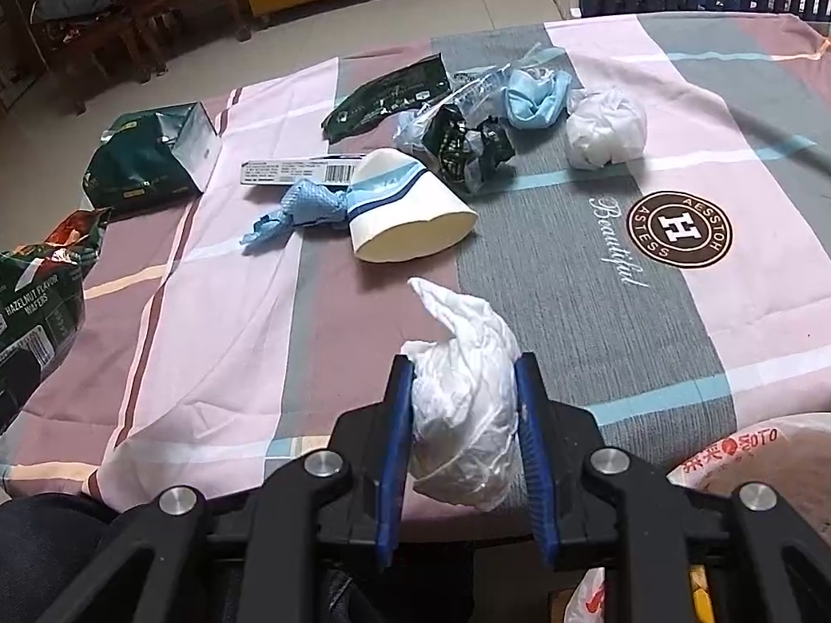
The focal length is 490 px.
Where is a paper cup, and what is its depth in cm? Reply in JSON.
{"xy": [408, 215], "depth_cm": 34.7}
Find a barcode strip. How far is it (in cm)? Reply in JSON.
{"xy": [300, 171], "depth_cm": 41.1}
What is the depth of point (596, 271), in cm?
33.5
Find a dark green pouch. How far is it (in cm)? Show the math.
Location: (388, 99)
Opposite edges: (321, 127), (446, 71)
Span in pixels = sqrt((446 - 321)**2 + (127 - 71)**2) = 137 px
Actual span ~ 14.3 cm
Depth = focal length * actual span / span in pixels = 490 * 14.3 / 137 = 51.1 cm
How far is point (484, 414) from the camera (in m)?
0.110
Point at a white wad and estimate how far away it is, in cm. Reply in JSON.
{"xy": [604, 127], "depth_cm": 36.4}
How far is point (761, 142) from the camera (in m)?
0.403
